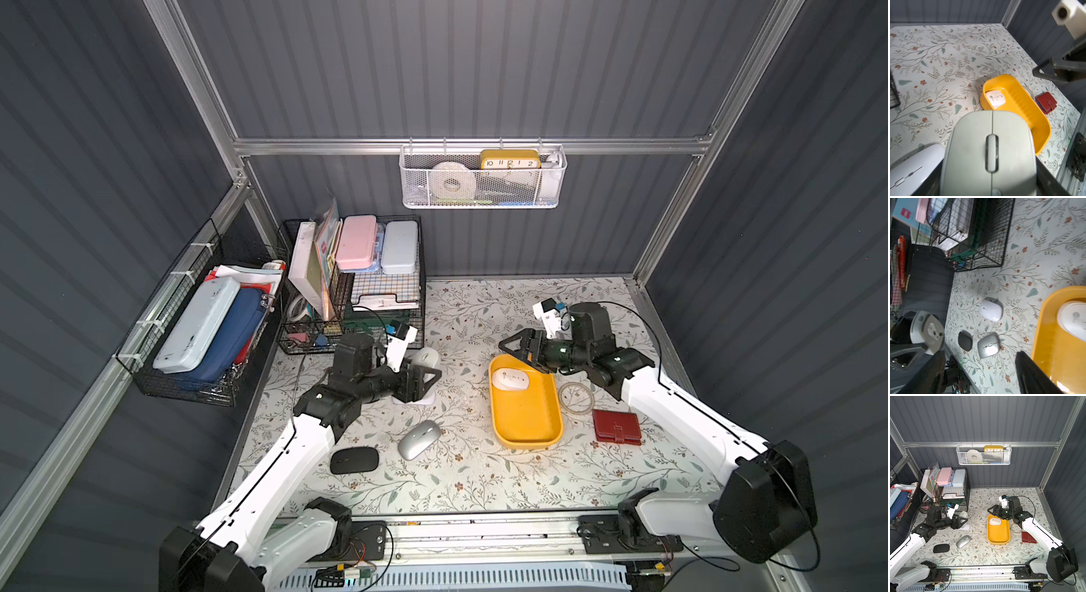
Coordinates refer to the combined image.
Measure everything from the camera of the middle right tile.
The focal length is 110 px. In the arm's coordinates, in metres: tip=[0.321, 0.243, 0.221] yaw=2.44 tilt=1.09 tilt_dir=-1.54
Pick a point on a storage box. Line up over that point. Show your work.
Storage box: at (1080, 367)
Going straight down, the gripper lands at: (1063, 339)
Error right in the picture ≈ 0.018 m
Error up in the picture ≈ -0.043 m
Picture right, in the arm's axes = (cos(yaw), sin(yaw)) = (cos(2.44), sin(2.44)) = (-0.764, 0.645)
Picture up, in the arm's axes = (-sin(yaw), cos(yaw)) = (-0.645, -0.764)
Move = error right × picture right + error up × picture up = 0.018 × (-0.764, 0.645) + (-0.043) × (-0.645, -0.764) = (0.014, 0.044) m
New position = tip + move = (0.321, 0.243) + (0.014, 0.044) = (0.335, 0.287) m
Distance to move = √(0.014² + 0.044²) = 0.046 m
Lined up already (within 0.02 m)? 0.046 ≥ 0.02, so no
